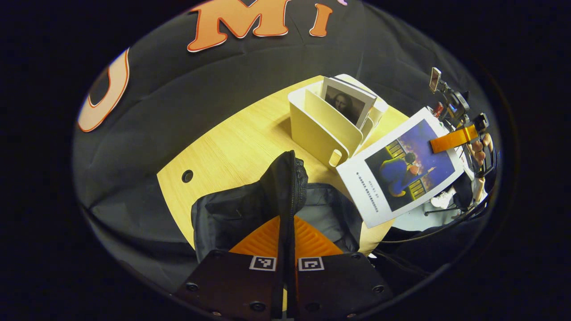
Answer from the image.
Tell me the distance between the camera and the wooden counter at pixel (232, 146).

502 millimetres.

How far away does the cream bookshelf at pixel (316, 129) sit from the point where this was shot?

346 millimetres.

checking depth order, point (266, 112) or point (345, 129) nearer the camera?

Point (345, 129).

I'd like the distance from the camera to point (230, 161).

471 millimetres.

